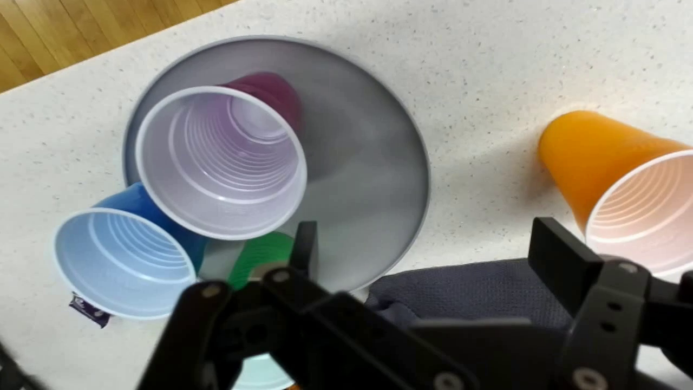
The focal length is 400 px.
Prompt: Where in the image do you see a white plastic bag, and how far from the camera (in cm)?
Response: Can't see any white plastic bag

Prompt: Are the camera and the spot at column 331, row 146 less than 70 cm apart?
Response: Yes

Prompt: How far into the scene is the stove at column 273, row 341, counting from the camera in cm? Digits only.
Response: Stove not found

Prompt: Quick one: depth of the round grey plate at column 374, row 162 in cm? Digits only.
Response: 34.2

